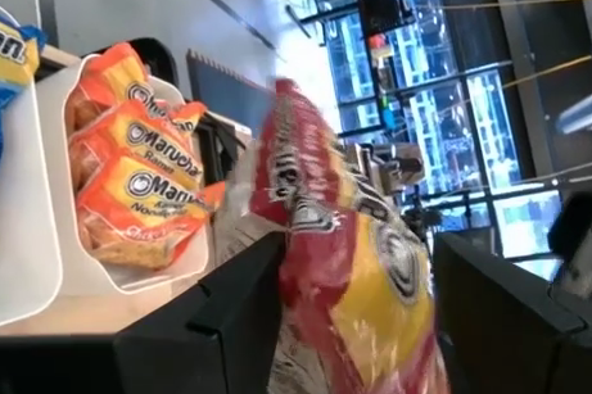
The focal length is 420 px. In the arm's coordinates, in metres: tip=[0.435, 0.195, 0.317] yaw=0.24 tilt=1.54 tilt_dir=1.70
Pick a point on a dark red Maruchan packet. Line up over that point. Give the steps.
Dark red Maruchan packet: pixel (358, 359)
Where the gripper would land: (359, 253)
Gap right in the picture ≈ 0.008 m
Gap up in the picture ≈ -0.026 m
Picture right, in the arm's axes = (cos(yaw), sin(yaw)) = (cos(0.24), sin(0.24)) = (0.971, 0.238)
Picture up, in the arm's axes = (-sin(yaw), cos(yaw)) = (-0.238, 0.971)
Move = gap right * picture right + gap up * picture up = 0.008 * (0.971, 0.238) + (-0.026) * (-0.238, 0.971) = (0.014, -0.023) m
Goal = tip + move = (0.435, 0.195) + (0.014, -0.023) = (0.449, 0.172) m
Distance to move = sqrt(0.014^2 + (-0.023)^2) = 0.027 m
Lined up before the move (within 0.02 m)? 0.027 >= 0.02, so no
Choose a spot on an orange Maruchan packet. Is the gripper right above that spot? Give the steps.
Orange Maruchan packet: pixel (141, 213)
Where the gripper would land: (359, 253)
Gap right in the picture ≈ 0.065 m, after correcting for the viewing angle (in raw pixels, the point is left of the landing spot)
Gap up in the picture ≈ 0.212 m
Picture right, in the arm's axes = (cos(yaw), sin(yaw)) = (cos(0.24), sin(0.24)) = (0.971, 0.238)
Picture up, in the arm's axes = (-sin(yaw), cos(yaw)) = (-0.238, 0.971)
Move = gap right * picture right + gap up * picture up = 0.065 * (0.971, 0.238) + 0.212 * (-0.238, 0.971) = (0.013, 0.221) m
Goal = tip + move = (0.435, 0.195) + (0.013, 0.221) = (0.448, 0.416) m
Distance to move = sqrt(0.013^2 + 0.221^2) = 0.221 m
Lined up (within 0.02 m)? 0.221 >= 0.02, so no
